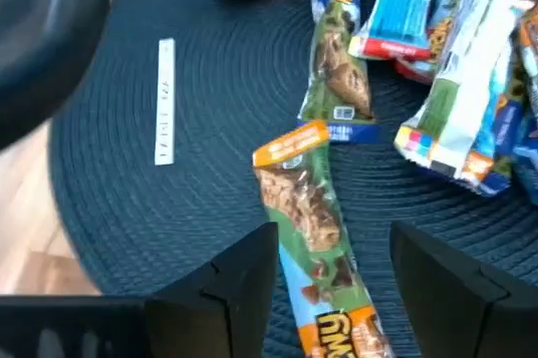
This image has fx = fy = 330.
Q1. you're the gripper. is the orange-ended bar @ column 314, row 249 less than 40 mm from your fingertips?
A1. yes

